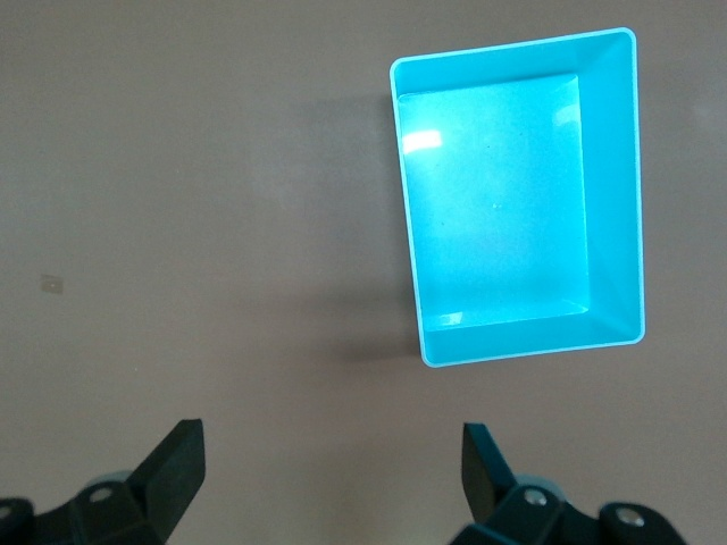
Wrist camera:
### If I'm looking through this camera, how far away is the box at pixel <613, 182>? In cm, please. Leave out the unit.
48.0

### What distance is there between the box at pixel <613, 182> and the spot at pixel <373, 494>? In cm, please. Leave out the unit.
50.2

### If you measured from the camera, would the spot at pixel <365, 467> or the spot at pixel <527, 489> be closer?
spot at pixel <527, 489>

